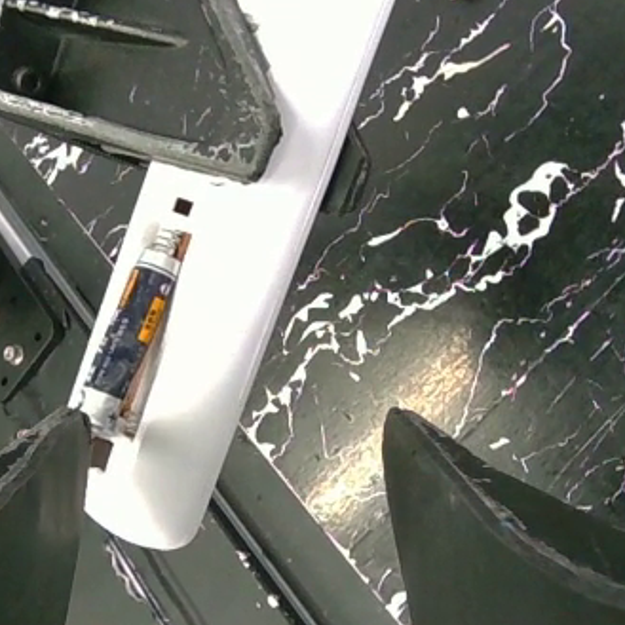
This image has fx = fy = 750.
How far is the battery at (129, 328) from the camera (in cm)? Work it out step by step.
Real span ~ 1.1 cm
Opposite edges: (110, 321), (155, 339)
Apparent span = sqrt((155 - 110)**2 + (339 - 321)**2) = 48 px
Distance = focal length * real span / apparent span = 750 * 1.1 / 48 = 17.2 cm
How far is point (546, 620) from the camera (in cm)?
7.0
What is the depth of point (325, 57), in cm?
14.6
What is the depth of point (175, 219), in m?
0.160
